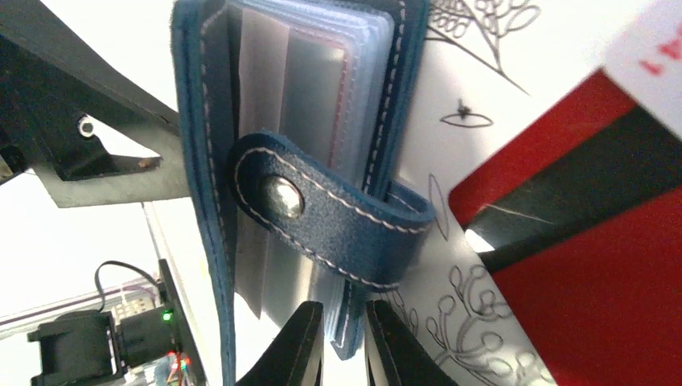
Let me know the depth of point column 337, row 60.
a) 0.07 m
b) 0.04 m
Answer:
a)
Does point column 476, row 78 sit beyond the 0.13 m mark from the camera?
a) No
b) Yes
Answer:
a)
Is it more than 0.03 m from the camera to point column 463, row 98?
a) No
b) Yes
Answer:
b)
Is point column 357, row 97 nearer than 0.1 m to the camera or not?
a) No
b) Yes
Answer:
b)
